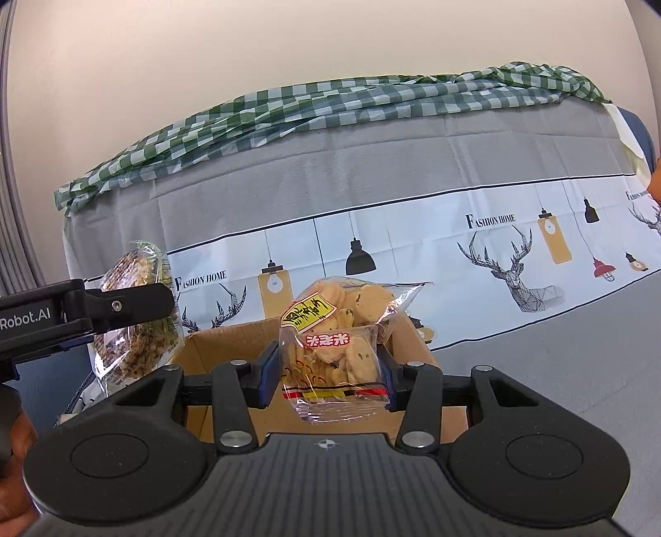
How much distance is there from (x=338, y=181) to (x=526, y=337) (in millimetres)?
447

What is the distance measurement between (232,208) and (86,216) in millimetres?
377

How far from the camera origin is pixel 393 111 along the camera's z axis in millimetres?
562

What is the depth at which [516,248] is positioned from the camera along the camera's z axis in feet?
1.833

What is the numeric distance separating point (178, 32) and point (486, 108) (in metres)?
0.837

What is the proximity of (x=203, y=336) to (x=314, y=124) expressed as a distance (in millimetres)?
444

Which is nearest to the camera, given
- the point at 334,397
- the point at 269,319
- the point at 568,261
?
the point at 334,397

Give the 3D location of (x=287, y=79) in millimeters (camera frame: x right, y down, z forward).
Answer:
(-106, -506, 664)

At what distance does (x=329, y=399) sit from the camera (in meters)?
0.120

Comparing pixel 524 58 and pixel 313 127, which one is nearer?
pixel 313 127

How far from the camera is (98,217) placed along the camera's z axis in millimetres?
564

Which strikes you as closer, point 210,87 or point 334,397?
point 334,397

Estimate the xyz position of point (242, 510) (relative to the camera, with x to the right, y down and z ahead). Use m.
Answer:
(-0.014, 0.037, 0.038)

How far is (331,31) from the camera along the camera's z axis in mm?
623

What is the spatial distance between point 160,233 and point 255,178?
23.8cm

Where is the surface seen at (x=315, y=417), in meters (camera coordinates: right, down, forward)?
(-0.006, 0.059, 0.122)

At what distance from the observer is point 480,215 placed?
0.575 metres

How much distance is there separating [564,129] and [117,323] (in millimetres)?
966

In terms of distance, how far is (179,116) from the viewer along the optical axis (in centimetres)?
66.4

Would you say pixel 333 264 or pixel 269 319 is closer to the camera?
pixel 269 319

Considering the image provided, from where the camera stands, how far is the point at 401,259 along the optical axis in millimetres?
583

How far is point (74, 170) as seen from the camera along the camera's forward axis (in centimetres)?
66.1

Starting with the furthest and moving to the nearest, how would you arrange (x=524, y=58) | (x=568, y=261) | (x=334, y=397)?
(x=524, y=58), (x=568, y=261), (x=334, y=397)
